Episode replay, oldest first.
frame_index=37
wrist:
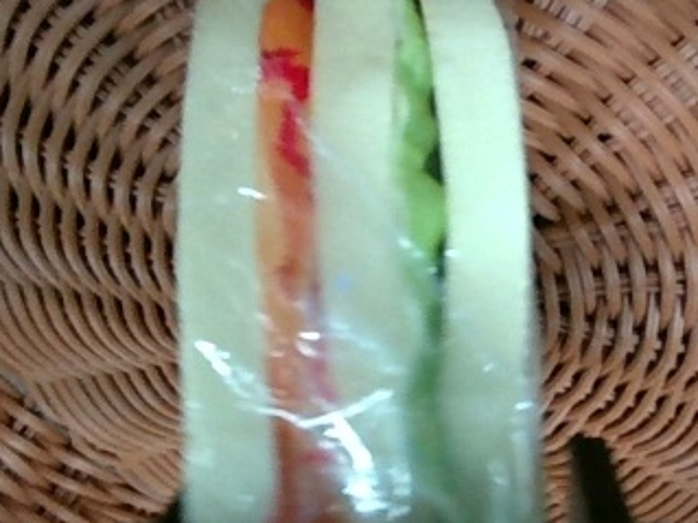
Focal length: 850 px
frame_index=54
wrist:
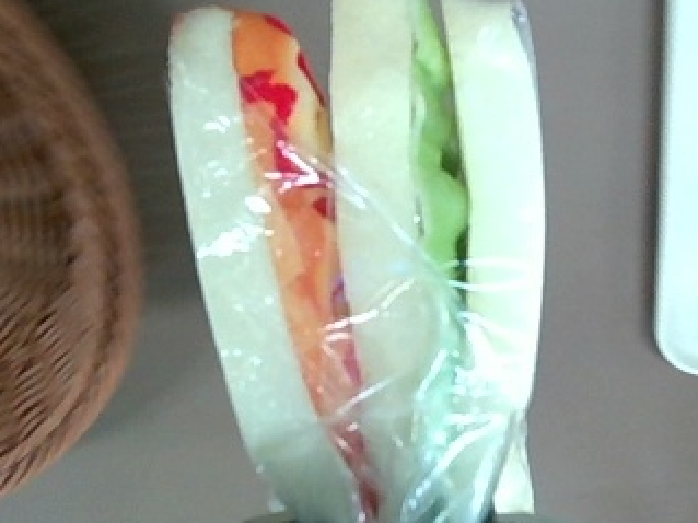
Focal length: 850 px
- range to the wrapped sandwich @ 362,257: 11.4 cm
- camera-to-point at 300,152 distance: 11.6 cm
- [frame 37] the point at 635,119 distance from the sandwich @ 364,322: 6.5 cm
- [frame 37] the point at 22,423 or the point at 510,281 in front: The point at 510,281
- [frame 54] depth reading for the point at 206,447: 46.8 cm
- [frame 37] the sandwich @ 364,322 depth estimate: 12.1 cm
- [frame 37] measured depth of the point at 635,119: 14.6 cm
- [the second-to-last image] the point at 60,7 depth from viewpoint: 16.1 cm
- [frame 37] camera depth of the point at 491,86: 12.2 cm
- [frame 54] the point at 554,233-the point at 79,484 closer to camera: The point at 554,233
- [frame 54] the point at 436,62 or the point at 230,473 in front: The point at 436,62
